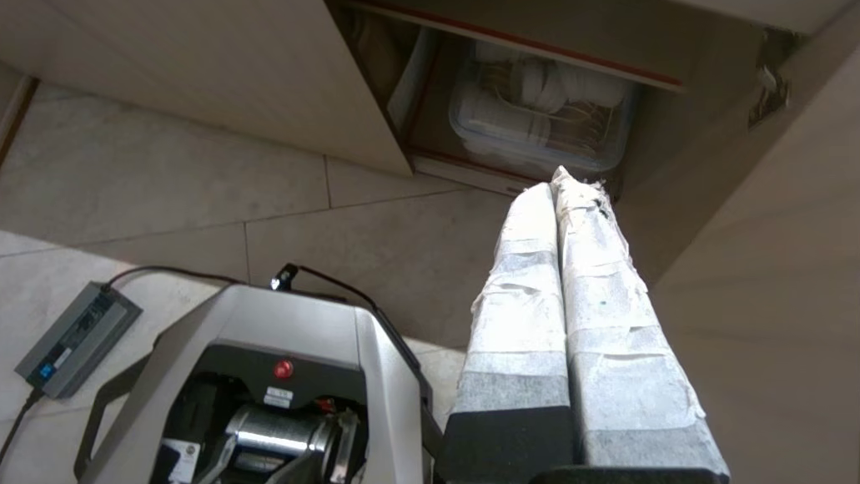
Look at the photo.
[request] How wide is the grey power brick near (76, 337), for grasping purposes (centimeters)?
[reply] Best guess: 11.3 centimeters.
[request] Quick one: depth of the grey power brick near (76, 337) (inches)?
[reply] Somewhere near 41.5 inches.
